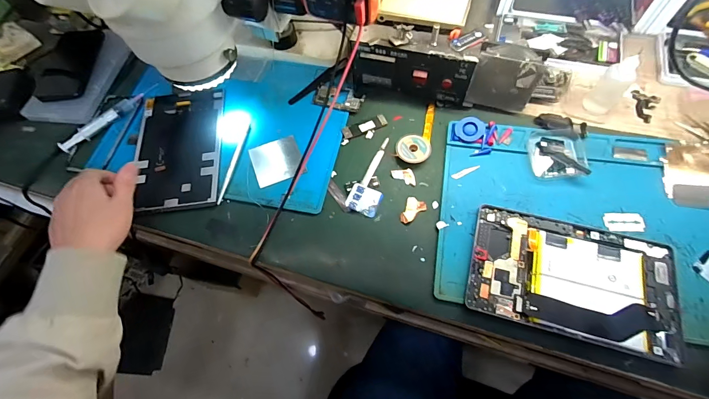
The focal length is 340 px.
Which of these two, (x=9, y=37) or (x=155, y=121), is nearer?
(x=155, y=121)

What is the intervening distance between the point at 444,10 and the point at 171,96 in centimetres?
41.4

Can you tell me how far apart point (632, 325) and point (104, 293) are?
1.744ft

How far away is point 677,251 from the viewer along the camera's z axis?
371mm

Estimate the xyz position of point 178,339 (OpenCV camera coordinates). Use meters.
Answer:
(-0.567, 0.450, 1.077)

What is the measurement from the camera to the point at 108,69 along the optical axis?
1.753 feet

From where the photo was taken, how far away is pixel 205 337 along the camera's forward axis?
1.055 m

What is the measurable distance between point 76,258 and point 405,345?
48.1cm

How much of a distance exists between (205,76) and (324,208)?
0.201 metres

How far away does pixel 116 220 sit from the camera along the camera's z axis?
1.221ft

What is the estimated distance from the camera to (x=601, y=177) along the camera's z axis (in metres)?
0.411

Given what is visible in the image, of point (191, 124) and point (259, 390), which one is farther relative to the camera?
point (259, 390)

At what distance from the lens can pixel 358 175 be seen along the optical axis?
448 millimetres

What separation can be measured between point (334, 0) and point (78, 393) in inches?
18.06

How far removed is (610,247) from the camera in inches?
14.79

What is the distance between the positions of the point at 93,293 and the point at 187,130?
0.822ft

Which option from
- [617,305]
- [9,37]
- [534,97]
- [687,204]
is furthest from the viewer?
[9,37]

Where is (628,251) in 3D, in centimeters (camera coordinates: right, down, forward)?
(29.8, 5.7, 36.9)

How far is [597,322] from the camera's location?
340 mm

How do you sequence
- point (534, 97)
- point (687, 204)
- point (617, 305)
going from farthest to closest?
point (534, 97)
point (687, 204)
point (617, 305)

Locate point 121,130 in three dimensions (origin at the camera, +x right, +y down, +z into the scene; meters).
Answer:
(-0.347, -0.103, 0.502)

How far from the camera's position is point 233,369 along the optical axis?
105.0 cm

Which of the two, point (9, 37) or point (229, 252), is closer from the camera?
point (229, 252)
